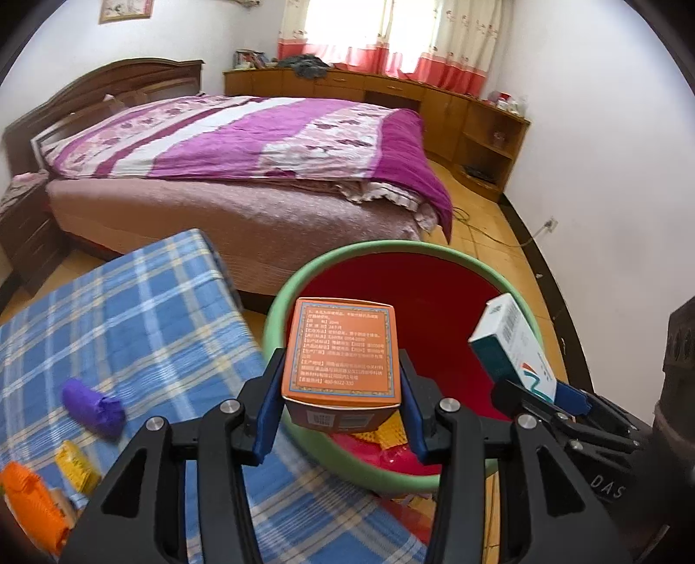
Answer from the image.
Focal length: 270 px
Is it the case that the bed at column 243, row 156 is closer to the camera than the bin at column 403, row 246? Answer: No.
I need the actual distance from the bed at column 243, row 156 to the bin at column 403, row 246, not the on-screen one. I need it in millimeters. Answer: They're about 560 millimeters apart.
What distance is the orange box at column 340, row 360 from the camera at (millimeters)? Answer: 98 millimeters from the camera.
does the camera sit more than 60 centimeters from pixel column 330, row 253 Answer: No.
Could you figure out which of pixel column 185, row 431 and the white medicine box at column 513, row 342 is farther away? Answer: The more distant is the white medicine box at column 513, row 342.
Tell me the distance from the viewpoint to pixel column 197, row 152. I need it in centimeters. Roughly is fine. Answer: Approximately 64 centimeters.
